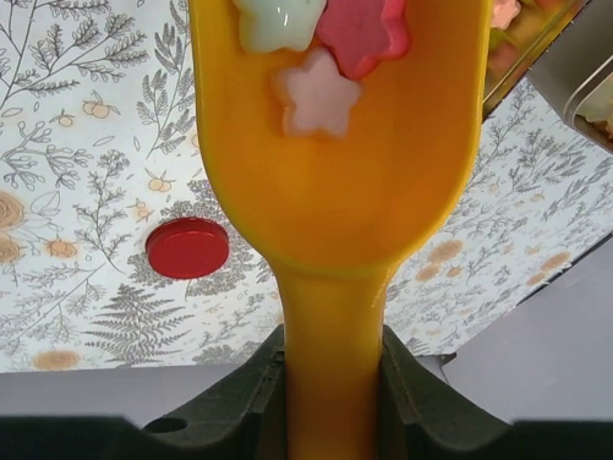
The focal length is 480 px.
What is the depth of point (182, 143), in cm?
30.7
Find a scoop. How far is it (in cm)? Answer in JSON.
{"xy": [335, 213], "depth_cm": 10.4}
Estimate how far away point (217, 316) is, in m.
0.49
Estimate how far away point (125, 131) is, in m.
0.29
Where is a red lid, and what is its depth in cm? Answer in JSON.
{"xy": [186, 247], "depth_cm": 37.2}
